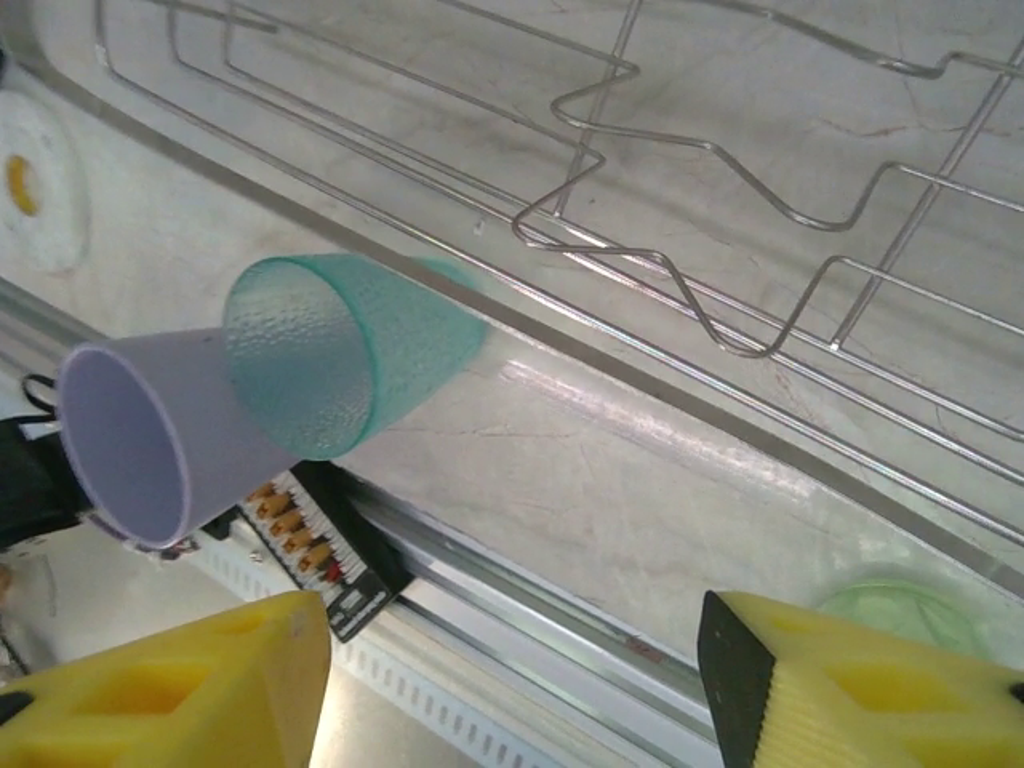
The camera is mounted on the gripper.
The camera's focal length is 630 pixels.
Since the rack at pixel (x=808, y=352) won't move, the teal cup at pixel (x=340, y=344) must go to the right in the image to meet it.
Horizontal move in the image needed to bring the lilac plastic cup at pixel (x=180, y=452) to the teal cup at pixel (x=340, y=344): right.
